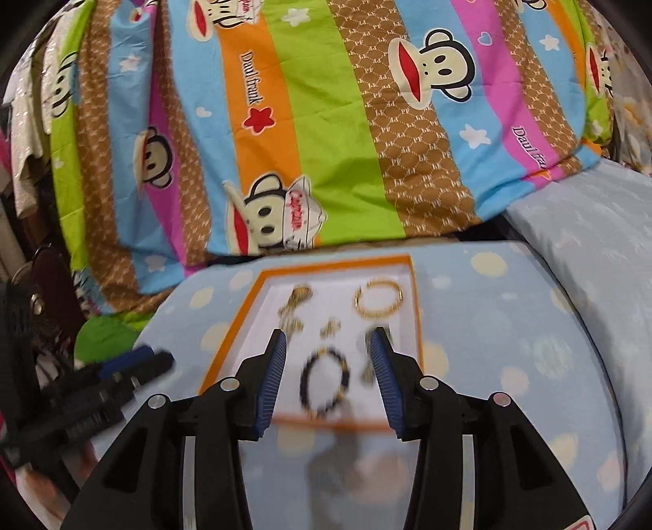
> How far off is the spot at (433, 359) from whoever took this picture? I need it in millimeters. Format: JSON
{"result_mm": 213}
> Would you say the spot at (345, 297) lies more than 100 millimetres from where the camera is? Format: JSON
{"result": true}
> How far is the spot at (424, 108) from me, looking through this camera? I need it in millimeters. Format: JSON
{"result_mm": 392}
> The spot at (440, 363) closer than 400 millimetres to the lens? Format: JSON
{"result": true}
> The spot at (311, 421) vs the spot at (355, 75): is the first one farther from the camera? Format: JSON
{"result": false}
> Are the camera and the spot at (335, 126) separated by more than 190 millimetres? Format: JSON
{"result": true}
